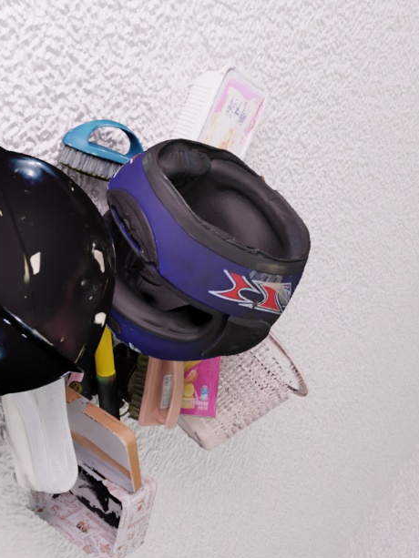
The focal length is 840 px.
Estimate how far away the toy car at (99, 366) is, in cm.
120.0
